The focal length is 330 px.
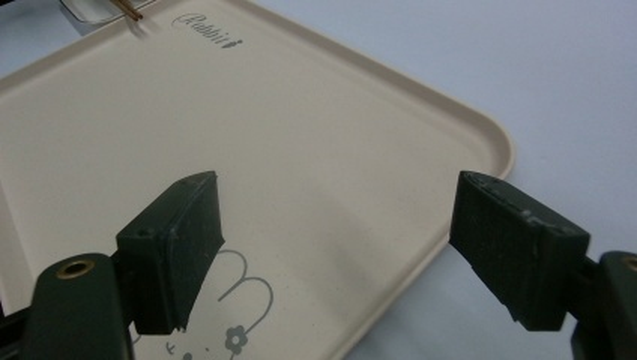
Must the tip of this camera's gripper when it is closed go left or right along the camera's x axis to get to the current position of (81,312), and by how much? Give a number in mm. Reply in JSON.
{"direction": "left", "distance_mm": 48}

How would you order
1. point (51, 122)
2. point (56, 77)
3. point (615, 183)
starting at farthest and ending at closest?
point (56, 77), point (51, 122), point (615, 183)

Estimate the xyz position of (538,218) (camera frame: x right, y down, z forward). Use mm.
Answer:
(49, 9, 72)

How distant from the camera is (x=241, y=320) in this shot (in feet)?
0.52

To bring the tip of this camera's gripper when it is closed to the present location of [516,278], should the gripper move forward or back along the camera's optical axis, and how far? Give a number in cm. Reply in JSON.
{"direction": "back", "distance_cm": 3.6}

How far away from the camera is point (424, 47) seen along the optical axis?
267 mm

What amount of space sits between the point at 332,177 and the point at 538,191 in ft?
0.38

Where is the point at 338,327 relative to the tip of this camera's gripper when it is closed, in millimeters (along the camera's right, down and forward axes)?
(1, 62, 37)

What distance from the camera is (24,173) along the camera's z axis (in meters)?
0.24

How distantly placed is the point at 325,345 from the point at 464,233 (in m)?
0.09

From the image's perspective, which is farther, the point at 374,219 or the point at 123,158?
the point at 123,158

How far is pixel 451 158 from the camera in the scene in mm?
196

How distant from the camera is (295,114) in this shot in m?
0.24

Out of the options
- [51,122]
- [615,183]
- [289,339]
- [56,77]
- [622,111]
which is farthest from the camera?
[56,77]

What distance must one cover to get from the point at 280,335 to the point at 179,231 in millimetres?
100

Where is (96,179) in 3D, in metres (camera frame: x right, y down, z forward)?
(-0.154, 0.000, 0.226)

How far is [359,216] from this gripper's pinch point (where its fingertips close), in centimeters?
7.2

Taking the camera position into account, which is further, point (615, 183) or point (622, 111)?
point (622, 111)

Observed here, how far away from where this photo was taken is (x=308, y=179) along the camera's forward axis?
0.20 metres

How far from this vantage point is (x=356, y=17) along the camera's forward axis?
307 mm

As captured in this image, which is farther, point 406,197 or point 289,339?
point 406,197

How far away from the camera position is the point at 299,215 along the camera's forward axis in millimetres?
187

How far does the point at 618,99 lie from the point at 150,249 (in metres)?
0.27

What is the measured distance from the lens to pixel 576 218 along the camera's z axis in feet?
0.55

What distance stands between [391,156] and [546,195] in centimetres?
8.6

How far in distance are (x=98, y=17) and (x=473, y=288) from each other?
46.1 centimetres

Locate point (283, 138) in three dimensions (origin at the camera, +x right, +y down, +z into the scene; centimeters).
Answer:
(-2.4, -2.8, 22.4)
